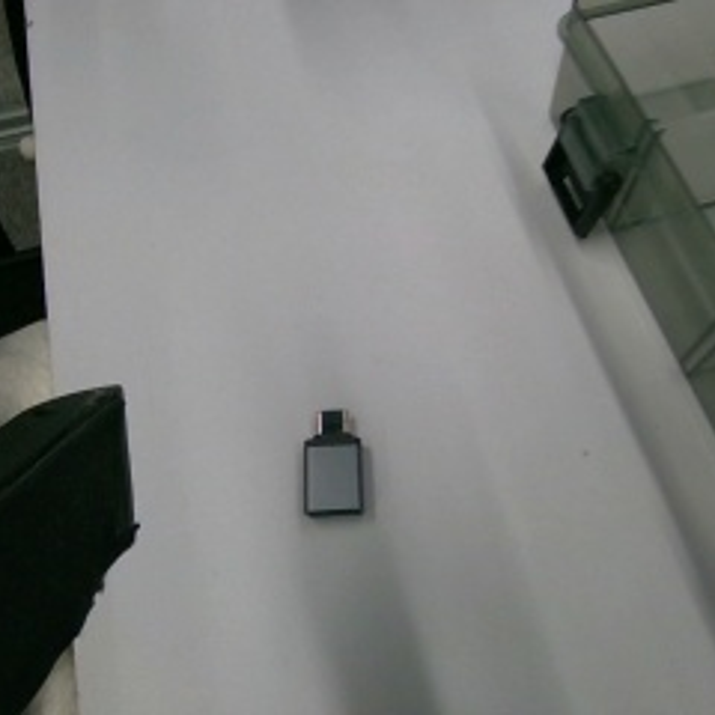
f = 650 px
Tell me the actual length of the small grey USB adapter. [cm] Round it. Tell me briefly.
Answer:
Roughly 3 cm.
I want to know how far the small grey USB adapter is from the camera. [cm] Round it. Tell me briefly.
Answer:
Roughly 16 cm from the viewpoint.
